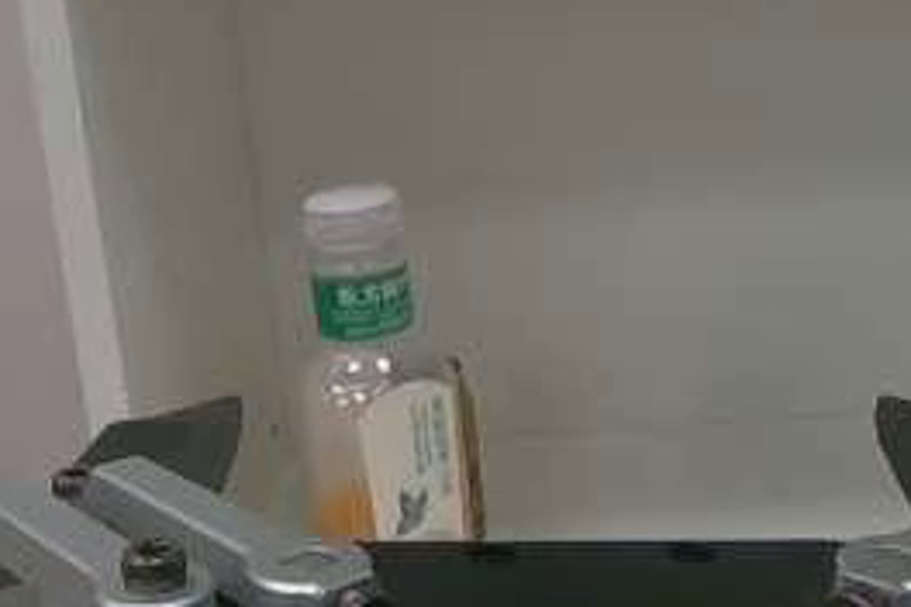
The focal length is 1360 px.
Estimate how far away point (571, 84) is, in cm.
75.8
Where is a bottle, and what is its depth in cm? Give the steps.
Position in the image: (391, 436)
Endpoints: (309, 366), (451, 360)
Size in pixels = √((451 − 309)² + (366 − 360)²) = 142 px
True size ≈ 6.1 cm
Distance = focal length × true size ÷ size in pixels = 1360 × 6.1 ÷ 142 = 58.4 cm
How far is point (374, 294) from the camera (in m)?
0.56
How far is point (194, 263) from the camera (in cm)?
65.5
